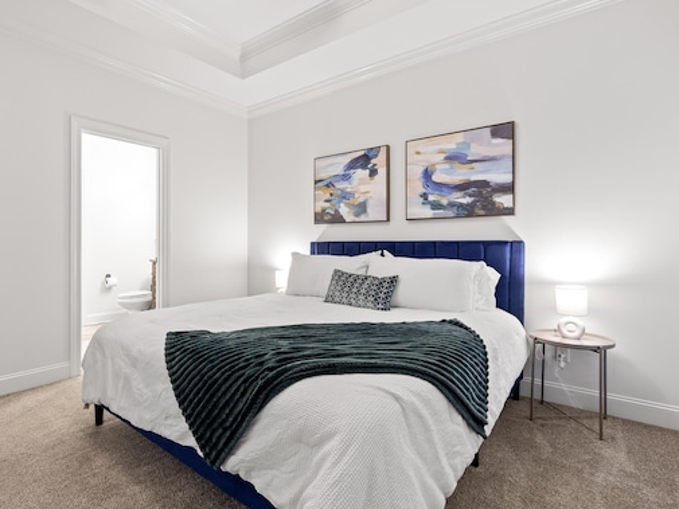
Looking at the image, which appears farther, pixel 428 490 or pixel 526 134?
pixel 526 134

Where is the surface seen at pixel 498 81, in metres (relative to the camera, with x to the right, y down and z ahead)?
(1.20, -1.33, 3.08)

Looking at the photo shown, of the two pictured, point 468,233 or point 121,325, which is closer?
point 121,325

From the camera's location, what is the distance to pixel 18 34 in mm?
2719

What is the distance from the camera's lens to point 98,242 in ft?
17.6

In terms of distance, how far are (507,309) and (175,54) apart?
3480 millimetres

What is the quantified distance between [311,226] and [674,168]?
2883 mm

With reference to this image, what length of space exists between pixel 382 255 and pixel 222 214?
2.08 metres

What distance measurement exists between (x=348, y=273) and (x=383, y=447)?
2.04m

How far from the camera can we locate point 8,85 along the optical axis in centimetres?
269

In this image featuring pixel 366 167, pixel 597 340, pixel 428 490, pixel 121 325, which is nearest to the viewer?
pixel 428 490

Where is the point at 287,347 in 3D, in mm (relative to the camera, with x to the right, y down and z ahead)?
(-217, 377, 1560)

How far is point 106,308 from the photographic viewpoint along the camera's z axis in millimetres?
5473

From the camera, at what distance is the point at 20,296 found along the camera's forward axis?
2769 mm

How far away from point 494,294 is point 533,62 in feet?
5.63

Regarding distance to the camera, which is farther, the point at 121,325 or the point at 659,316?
the point at 659,316

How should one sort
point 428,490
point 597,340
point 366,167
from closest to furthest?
point 428,490 → point 597,340 → point 366,167

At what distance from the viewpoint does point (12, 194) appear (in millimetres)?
2715

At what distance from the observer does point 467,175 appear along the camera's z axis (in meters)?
3.18

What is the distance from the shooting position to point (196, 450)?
1.46 metres

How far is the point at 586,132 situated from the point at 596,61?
1.53 feet

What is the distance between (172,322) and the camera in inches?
82.2

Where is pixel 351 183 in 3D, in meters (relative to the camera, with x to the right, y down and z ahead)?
(0.11, -0.70, 3.84)
